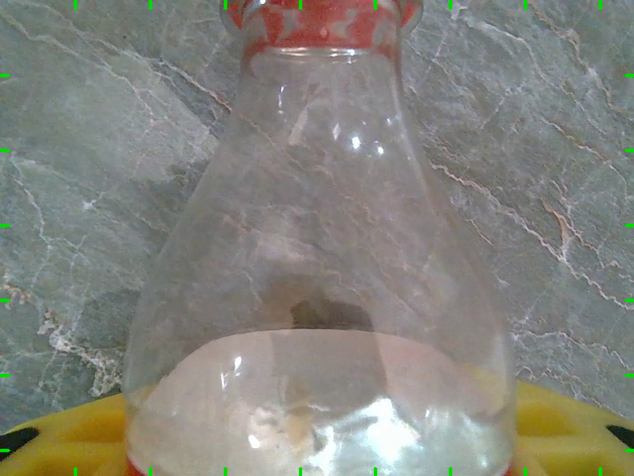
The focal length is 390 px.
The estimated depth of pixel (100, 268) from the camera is 3.5 inches.
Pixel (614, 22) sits 4.8 inches from the camera.
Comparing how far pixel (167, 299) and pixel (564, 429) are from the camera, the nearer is pixel (564, 429).
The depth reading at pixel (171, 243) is 3.6 inches.
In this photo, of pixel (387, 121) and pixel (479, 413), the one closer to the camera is pixel (479, 413).
